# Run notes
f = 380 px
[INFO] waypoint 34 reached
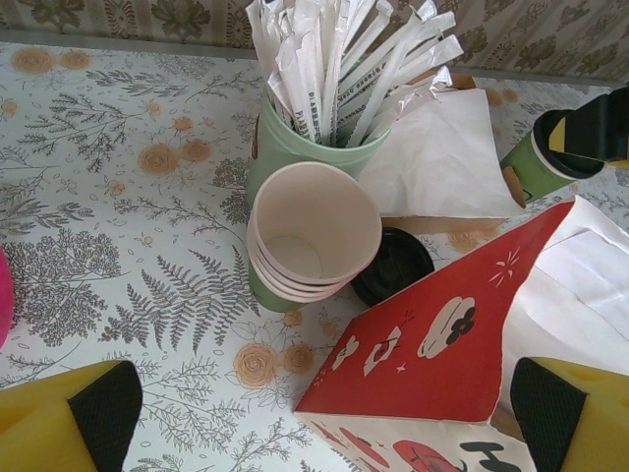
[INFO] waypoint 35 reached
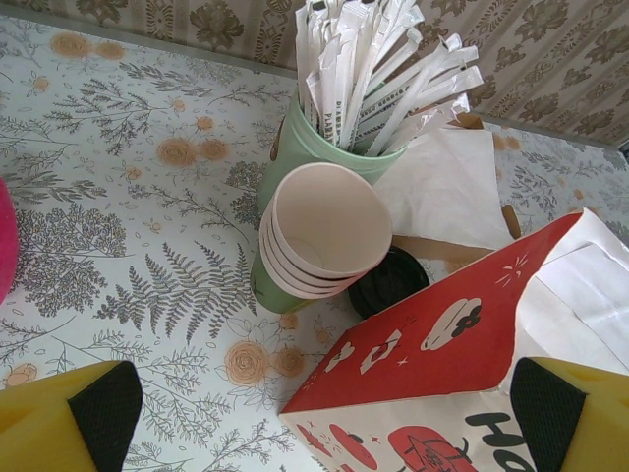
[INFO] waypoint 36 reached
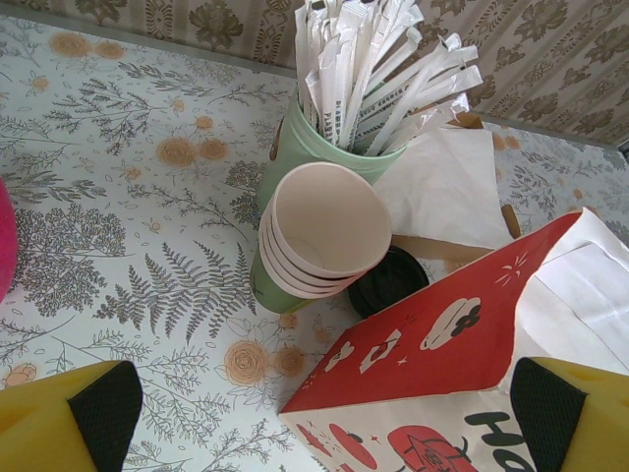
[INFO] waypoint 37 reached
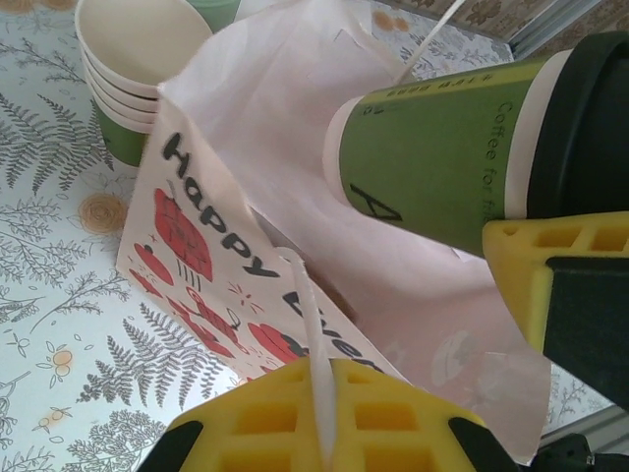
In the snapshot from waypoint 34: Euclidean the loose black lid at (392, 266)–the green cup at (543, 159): 20.8 centimeters
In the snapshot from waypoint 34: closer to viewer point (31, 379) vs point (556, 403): point (556, 403)
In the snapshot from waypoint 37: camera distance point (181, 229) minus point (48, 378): -12.5 centimeters
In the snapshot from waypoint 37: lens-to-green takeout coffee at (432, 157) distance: 13.9 centimeters
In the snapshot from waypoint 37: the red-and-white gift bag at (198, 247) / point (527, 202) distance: 13.8 centimeters
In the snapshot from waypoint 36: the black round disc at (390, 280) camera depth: 42.3 centimeters
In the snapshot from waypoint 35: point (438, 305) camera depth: 22.4 centimeters
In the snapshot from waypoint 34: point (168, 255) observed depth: 37.6 centimeters
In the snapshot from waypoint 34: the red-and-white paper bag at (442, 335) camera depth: 18.4 centimeters
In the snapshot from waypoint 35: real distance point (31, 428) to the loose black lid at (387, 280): 37.9 centimeters
